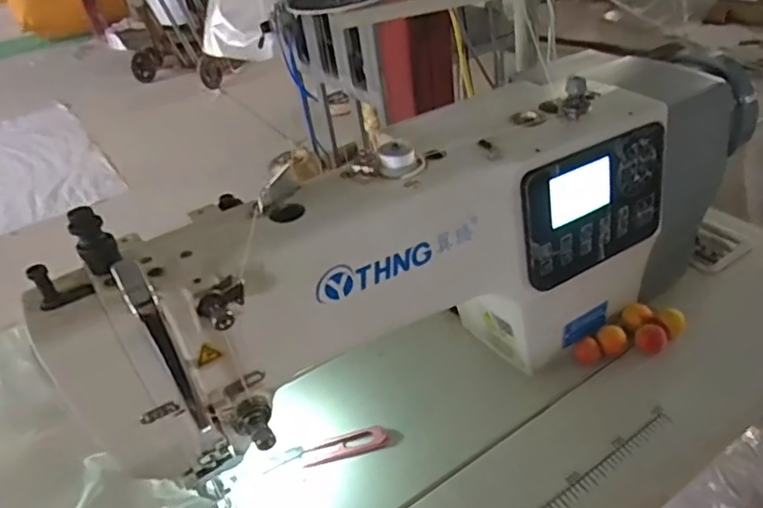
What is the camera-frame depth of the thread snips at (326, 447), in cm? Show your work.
Edge pixels: (264, 471), (390, 435)
Physical size parallel to the image plane ≈ 11.0 cm
Size in the image = √((390 − 264)² + (471 − 435)²) = 131 px
Focal length ≈ 600 px
Distance = focal length × physical size / size in the image = 600 × 11.0 / 131 = 50.4 cm
